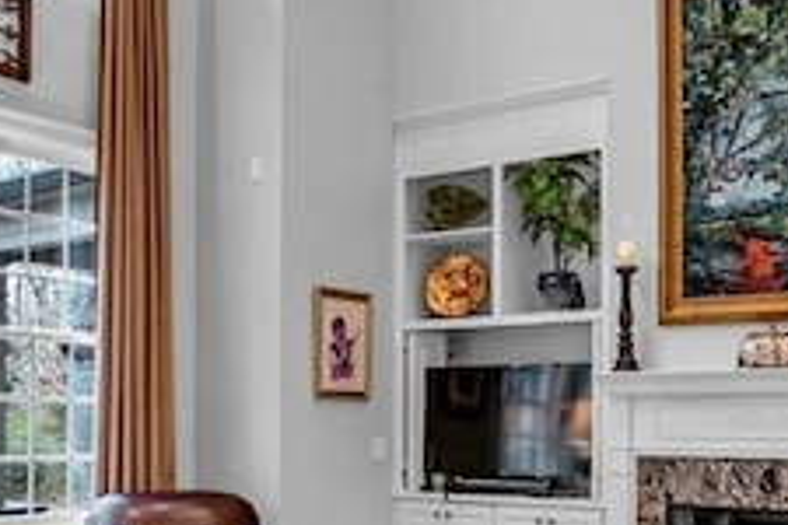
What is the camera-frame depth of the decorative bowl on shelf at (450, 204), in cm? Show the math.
Edge pixels: (420, 207), (488, 207)
Real size across the view ~ 37.1 cm
Size in the image = 488 - 420 = 68 px
Focal length ~ 1180 px
Depth = focal length * real size / size in the image = 1180 * 37.1 / 68 = 643.8 cm
